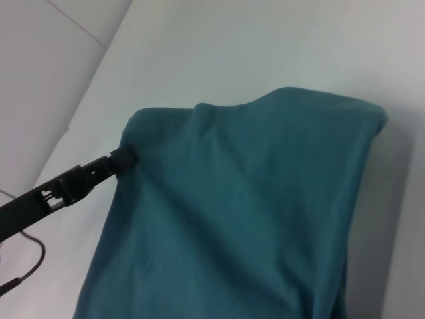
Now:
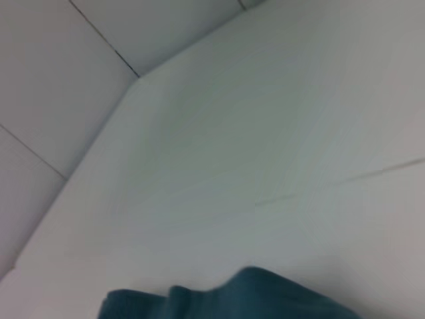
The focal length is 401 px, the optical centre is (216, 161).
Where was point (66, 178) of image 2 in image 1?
[105, 46]
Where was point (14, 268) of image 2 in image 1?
[70, 129]
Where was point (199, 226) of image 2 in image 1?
[233, 70]
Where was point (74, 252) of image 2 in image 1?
[121, 109]
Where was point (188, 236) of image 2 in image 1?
[222, 81]
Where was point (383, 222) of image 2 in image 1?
[414, 37]
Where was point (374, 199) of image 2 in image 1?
[408, 16]
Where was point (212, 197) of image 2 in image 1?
[245, 41]
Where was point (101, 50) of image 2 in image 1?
out of view
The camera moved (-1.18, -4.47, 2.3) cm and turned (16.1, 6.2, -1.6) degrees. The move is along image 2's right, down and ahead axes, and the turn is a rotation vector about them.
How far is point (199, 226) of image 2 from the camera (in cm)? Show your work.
Match in image 1: (233, 70)
Lens distortion: small
With the camera's turn undone = (233, 70) rotated by (-16.1, -6.2, 1.6) degrees = (190, 184)
Shift in y = 184 - 226 = -42 px
Pixels from centre = 184 - 161 = 23 px
Depth = (focal length * move down - pixels from centre * move ahead) / shift = (401 * (-4.47) - 23 * 2.3) / (-42) = (-1792.47 - 52.9) / (-42) = -1845.37 / (-42) = 43.9 cm
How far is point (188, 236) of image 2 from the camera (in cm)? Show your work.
Match in image 1: (222, 81)
Lens distortion: small
With the camera's turn undone = (222, 81) rotated by (-16.1, -6.2, 1.6) degrees = (179, 194)
Shift in y = 194 - 236 = -42 px
Pixels from centre = 194 - 161 = 33 px
Depth = (focal length * move down - pixels from centre * move ahead) / shift = (401 * (-4.47) - 33 * 2.3) / (-42) = (-1792.47 - 75.9) / (-42) = -1868.37 / (-42) = 44.5 cm
